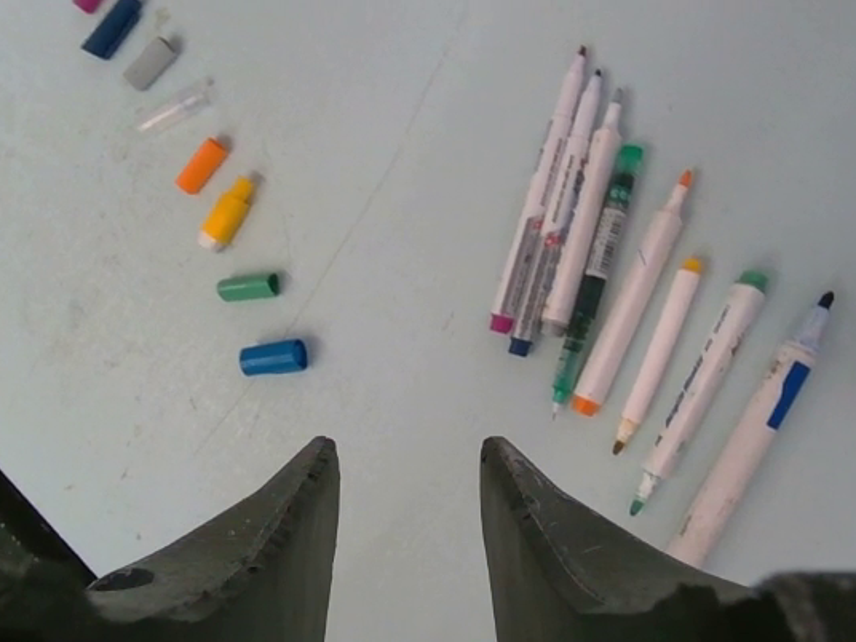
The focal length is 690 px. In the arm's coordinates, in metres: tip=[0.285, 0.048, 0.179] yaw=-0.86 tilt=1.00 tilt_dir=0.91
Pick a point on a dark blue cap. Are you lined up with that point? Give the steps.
Dark blue cap: at (270, 358)
Going straight down, the gripper lands at: (524, 440)
Error right in the image ≈ -0.121 m
Error up in the image ≈ 0.041 m
Image right, in the arm's axes = (cos(yaw), sin(yaw)) = (cos(-0.86), sin(-0.86)) = (0.652, -0.758)
Image up, in the arm's axes = (-sin(yaw), cos(yaw)) = (0.758, 0.652)
Move = error right * image right + error up * image up = -0.121 * (0.652, -0.758) + 0.041 * (0.758, 0.652) = (-0.048, 0.118) m
Goal = tip + move = (0.285, 0.048) + (-0.048, 0.118) = (0.237, 0.166) m
Length of the move = sqrt((-0.048)^2 + 0.118^2) = 0.127 m
Lined up (within 0.02 m)? 0.127 >= 0.02, so no
